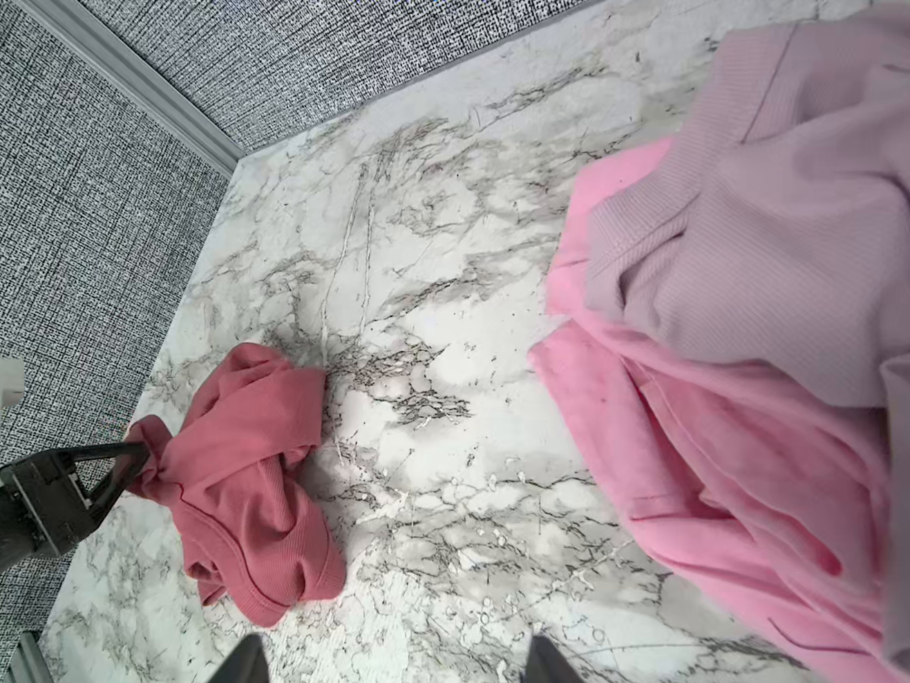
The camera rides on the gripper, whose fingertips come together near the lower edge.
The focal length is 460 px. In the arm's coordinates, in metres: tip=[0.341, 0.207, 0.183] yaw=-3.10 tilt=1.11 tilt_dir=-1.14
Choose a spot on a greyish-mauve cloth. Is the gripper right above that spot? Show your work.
Greyish-mauve cloth: at (830, 251)
Going straight down, the gripper lands at: (618, 667)
Offset right in the picture ≈ 0.109 m
Offset up in the picture ≈ 0.105 m
Picture right, in the arm's axes = (cos(yaw), sin(yaw)) = (cos(-3.10), sin(-3.10)) = (-0.999, -0.042)
Picture up, in the arm's axes = (-sin(yaw), cos(yaw)) = (0.042, -0.999)
Move = offset right × picture right + offset up × picture up = 0.109 × (-0.999, -0.042) + 0.105 × (0.042, -0.999) = (-0.104, -0.109) m
Goal = tip + move = (0.341, 0.207) + (-0.104, -0.109) = (0.237, 0.098) m
Length of the move = √((-0.104)² + (-0.109)²) = 0.151 m
Lined up (within 0.02 m)? 0.151 ≥ 0.02, so no
